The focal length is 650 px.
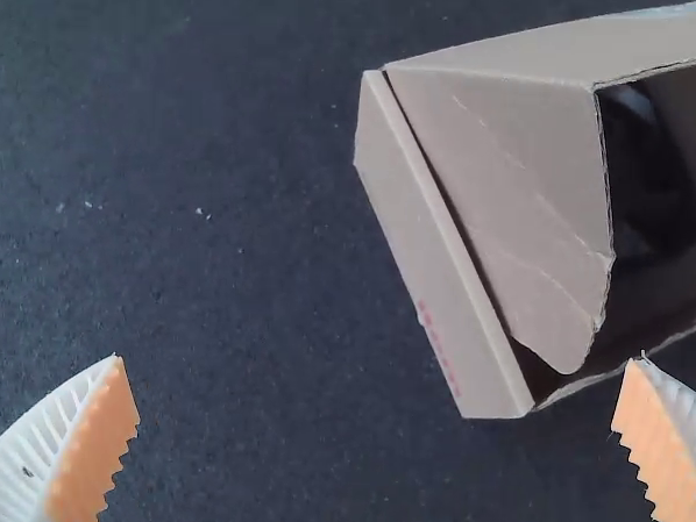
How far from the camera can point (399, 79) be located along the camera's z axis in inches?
8.47

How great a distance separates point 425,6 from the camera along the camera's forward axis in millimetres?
330

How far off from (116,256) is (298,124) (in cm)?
10.9

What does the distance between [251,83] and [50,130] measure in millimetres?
113

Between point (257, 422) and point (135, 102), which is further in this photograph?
point (135, 102)

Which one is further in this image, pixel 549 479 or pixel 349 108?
pixel 349 108

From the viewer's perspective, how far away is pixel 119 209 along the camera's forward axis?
11.53 inches

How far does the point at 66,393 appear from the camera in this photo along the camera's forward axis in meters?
0.111

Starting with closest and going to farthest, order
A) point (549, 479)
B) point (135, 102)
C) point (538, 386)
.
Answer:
point (538, 386), point (549, 479), point (135, 102)

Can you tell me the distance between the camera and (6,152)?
29.7 centimetres

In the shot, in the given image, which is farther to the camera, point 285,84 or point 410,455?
point 285,84

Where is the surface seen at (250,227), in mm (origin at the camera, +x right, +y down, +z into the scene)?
(-45, -16, 294)

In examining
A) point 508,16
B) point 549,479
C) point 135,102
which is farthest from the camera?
point 508,16

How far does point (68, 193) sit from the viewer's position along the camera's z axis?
11.55 inches

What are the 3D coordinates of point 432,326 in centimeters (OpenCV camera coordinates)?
(3.6, 2.8, 27.1)

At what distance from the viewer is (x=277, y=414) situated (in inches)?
10.81

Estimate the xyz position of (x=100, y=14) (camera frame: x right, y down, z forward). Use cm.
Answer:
(-14.6, -14.4, 32.0)

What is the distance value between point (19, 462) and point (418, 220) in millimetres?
176

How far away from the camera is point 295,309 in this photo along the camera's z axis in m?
0.286

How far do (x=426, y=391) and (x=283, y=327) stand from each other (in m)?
0.070

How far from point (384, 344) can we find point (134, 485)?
0.134 metres

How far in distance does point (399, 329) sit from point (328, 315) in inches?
1.27

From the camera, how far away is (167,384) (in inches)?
10.82
